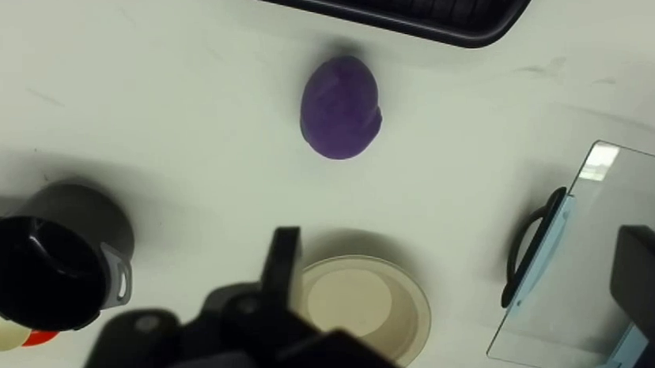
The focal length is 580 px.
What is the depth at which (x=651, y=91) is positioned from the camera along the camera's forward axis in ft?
1.705

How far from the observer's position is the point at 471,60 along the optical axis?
0.506 m

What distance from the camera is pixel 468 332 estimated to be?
0.634m

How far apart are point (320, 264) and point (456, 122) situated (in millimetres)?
186

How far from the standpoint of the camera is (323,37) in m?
0.496

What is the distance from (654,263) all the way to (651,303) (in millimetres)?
10

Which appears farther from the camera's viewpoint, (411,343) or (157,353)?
(411,343)

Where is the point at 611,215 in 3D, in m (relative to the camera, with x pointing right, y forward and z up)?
(0.284, 0.573, -0.031)

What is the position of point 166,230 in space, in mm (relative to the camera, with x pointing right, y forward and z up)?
(-158, 575, -45)

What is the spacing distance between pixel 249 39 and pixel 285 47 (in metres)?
0.032

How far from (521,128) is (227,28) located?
28.0cm

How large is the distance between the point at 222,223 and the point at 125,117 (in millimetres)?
136

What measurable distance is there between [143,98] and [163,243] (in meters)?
0.150

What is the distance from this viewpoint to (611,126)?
1.750 feet

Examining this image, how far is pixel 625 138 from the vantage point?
0.539 meters

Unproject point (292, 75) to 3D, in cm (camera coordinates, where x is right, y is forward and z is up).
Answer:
(-3.1, 51.0, 9.6)

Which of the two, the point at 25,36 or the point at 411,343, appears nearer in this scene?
the point at 25,36

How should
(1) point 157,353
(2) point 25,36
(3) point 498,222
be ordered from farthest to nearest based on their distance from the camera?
(3) point 498,222
(2) point 25,36
(1) point 157,353

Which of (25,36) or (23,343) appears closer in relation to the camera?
(25,36)

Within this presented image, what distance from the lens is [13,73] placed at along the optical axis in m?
0.506

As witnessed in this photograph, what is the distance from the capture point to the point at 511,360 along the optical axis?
2.130 ft

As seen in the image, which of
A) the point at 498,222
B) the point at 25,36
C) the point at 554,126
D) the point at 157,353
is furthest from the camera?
the point at 498,222

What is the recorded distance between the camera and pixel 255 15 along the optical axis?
0.488m
